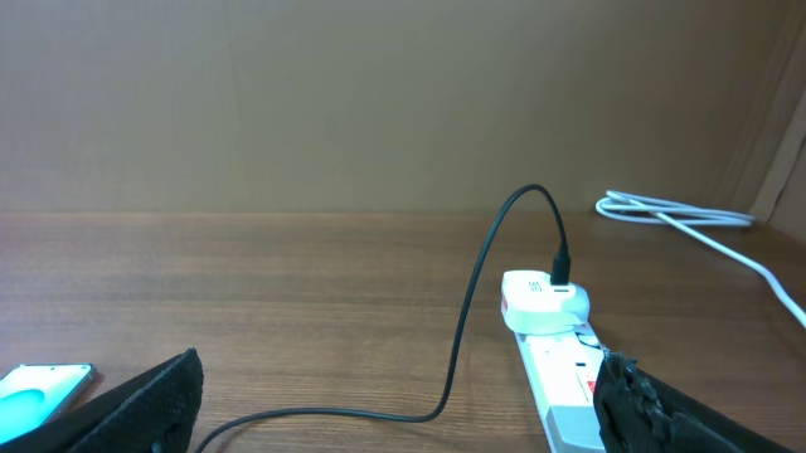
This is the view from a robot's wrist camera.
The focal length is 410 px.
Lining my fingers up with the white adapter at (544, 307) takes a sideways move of twelve centimetres to the right.
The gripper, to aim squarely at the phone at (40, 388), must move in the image down.
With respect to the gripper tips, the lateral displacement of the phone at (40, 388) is twenty-eight centimetres to the left.
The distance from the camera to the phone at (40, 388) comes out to thirty-one centimetres.
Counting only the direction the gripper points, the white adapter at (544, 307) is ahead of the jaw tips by twenty centimetres.
